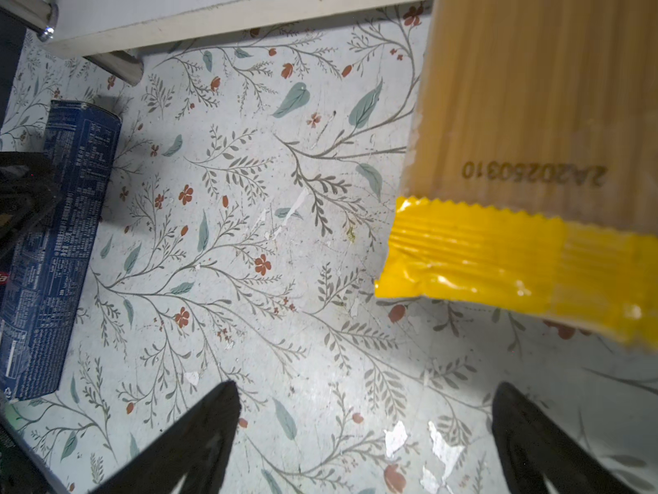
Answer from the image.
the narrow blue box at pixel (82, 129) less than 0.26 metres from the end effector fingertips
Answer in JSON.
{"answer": false}
